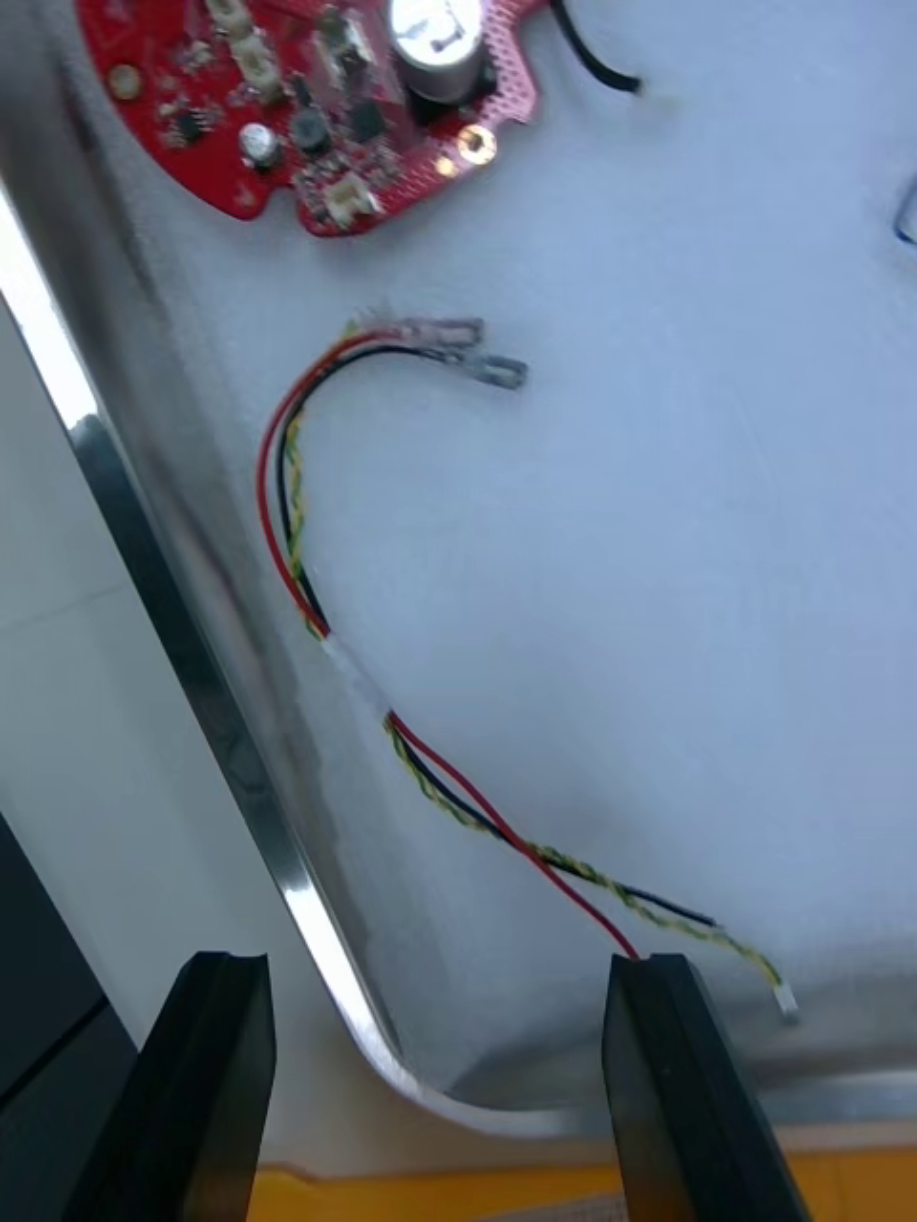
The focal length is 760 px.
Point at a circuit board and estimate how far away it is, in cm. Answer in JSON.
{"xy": [234, 107], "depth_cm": 14.0}
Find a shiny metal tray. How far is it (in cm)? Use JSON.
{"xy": [163, 350], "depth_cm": 17.0}
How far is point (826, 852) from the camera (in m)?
0.174
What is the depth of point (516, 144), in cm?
14.4
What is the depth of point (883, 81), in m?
0.131
